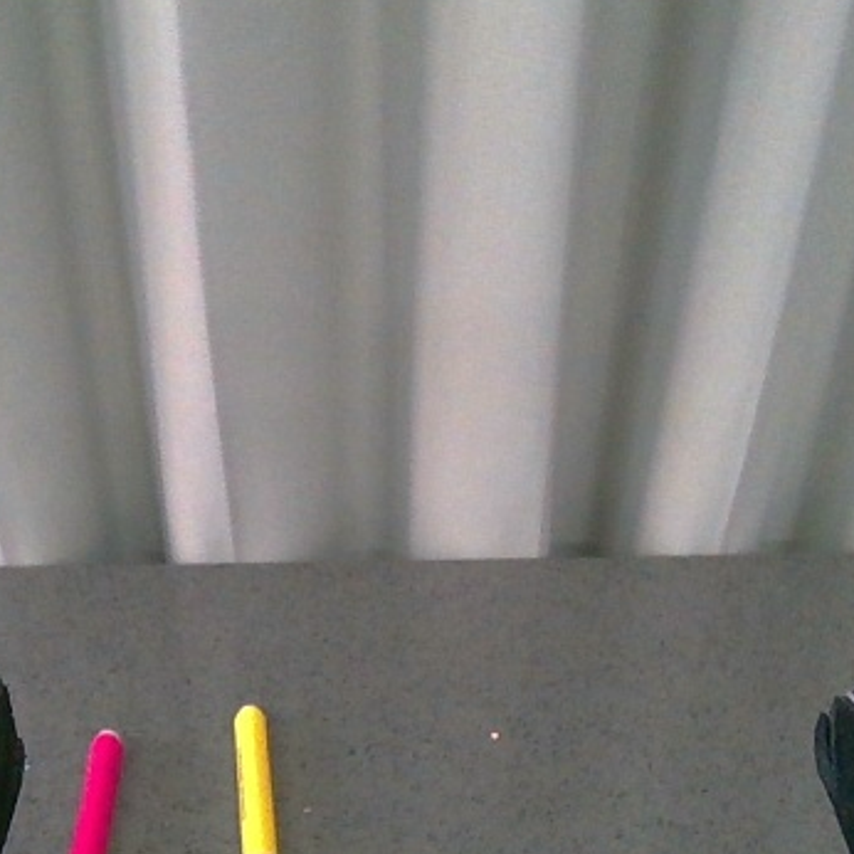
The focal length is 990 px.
Getting the fingertips onto the pink pen at x=90, y=845 requires moving 4.4 inches left, 11.1 inches down and 8.7 inches forward.
